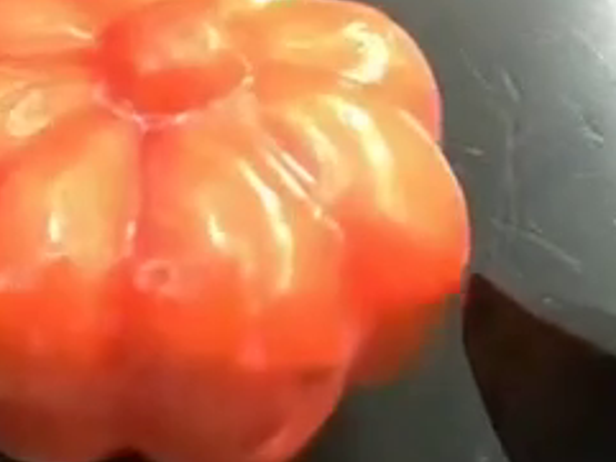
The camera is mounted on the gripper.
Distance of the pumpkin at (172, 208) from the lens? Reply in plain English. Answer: The image puts the pumpkin at (172, 208) at a depth of 0.103 metres.
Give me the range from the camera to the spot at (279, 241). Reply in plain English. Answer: The spot at (279, 241) sits 0.105 metres from the camera.
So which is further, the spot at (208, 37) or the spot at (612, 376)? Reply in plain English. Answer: Of the pair the spot at (208, 37) and the spot at (612, 376), the one farther out is the spot at (208, 37).
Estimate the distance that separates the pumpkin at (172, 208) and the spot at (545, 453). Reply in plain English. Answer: The distance separating the pumpkin at (172, 208) and the spot at (545, 453) is roughly 0.050 metres.
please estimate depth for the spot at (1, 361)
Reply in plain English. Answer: Along the camera's viewing axis, the spot at (1, 361) is 0.098 metres out.
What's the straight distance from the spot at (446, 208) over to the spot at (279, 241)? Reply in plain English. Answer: Straight-line distance, the spot at (446, 208) to the spot at (279, 241): 0.024 metres.
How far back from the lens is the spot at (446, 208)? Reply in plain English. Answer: The image puts the spot at (446, 208) at a depth of 0.115 metres.
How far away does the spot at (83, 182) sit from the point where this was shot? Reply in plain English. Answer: Looking through the camera, the spot at (83, 182) is about 0.102 metres away.
